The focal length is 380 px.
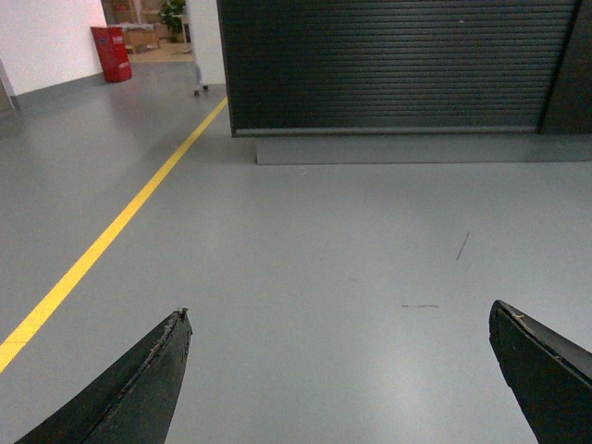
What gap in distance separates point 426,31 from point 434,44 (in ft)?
0.187

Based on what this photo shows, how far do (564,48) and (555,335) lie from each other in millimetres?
1800

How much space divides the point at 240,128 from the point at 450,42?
905 mm

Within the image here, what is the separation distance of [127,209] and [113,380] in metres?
1.438

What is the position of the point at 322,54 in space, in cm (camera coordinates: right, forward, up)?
(6.9, 145.0, 68.6)

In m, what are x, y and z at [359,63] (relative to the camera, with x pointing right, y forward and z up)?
(0.216, 1.466, 0.657)

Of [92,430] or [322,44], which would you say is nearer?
[92,430]

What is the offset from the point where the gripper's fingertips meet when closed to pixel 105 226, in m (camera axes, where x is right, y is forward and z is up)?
(-0.686, 1.160, 0.032)

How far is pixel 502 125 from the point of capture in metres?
1.584

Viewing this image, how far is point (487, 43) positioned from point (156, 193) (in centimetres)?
142.0

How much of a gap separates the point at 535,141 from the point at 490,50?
498 millimetres

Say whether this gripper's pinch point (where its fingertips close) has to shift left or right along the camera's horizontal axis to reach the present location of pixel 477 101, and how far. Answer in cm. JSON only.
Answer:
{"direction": "right", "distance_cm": 71.0}

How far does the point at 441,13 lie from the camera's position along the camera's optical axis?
137.8cm

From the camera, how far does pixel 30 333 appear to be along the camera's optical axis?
0.856 m

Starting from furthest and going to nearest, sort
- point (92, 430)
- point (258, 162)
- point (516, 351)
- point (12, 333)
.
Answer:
point (258, 162), point (12, 333), point (516, 351), point (92, 430)

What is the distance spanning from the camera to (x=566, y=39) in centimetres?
141.8

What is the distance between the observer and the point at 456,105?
154.5cm

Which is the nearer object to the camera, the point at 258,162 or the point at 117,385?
the point at 117,385

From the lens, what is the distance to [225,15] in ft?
4.557

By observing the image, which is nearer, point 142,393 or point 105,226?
point 142,393

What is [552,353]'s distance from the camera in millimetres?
77

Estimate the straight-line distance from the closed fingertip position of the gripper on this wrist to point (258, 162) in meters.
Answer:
1.683

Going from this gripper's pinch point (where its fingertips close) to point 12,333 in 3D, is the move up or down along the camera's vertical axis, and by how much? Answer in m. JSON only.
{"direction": "down", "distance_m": 0.222}

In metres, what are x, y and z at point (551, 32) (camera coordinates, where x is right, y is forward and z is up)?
(0.942, 1.408, 0.749)

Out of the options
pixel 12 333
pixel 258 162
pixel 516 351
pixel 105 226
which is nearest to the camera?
pixel 516 351

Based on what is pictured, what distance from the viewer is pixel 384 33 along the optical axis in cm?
141.3

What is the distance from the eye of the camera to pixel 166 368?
0.085 meters
